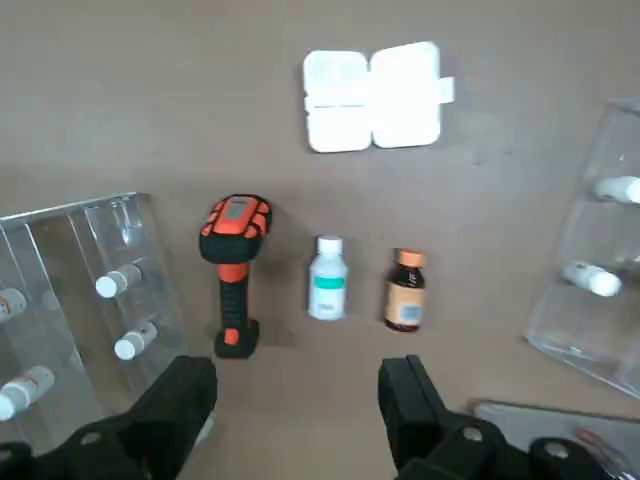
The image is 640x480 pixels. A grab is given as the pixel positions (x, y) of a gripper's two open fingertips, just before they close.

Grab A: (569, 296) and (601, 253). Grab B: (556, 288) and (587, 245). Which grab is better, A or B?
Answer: A

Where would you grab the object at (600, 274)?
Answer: [[578, 294], [601, 259]]

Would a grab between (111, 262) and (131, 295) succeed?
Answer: Yes

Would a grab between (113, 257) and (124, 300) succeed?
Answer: Yes

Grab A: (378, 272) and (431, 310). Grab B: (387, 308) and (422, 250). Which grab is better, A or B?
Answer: A

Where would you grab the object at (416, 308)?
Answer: [[379, 284], [429, 289]]

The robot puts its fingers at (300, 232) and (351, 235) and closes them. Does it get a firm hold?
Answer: No

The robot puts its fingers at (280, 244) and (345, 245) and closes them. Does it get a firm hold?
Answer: No

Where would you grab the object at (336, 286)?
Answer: [[303, 272], [354, 274]]

